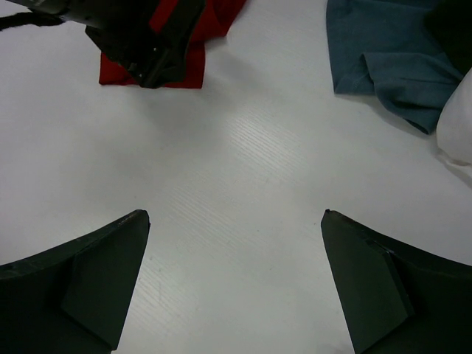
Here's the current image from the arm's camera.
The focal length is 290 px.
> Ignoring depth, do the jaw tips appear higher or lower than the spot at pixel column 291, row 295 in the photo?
The jaw tips are higher in the photo.
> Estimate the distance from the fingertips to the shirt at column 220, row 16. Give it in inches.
My estimate: 13.1 inches.
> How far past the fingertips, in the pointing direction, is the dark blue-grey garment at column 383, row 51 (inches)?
9.9 inches forward.
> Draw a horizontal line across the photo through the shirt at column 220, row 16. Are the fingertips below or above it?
The fingertips appear below the shirt at column 220, row 16 in the photo.
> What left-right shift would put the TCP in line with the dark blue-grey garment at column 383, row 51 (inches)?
Approximately 6.9 inches right.
